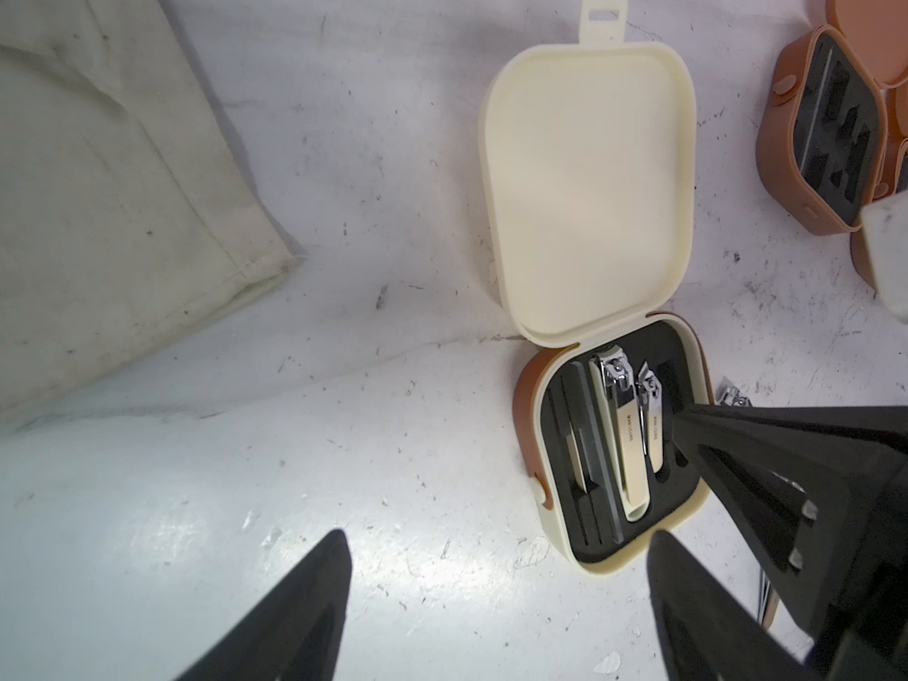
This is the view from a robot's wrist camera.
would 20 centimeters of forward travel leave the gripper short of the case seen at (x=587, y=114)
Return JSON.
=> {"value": false}
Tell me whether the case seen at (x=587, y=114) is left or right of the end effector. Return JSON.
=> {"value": "right"}
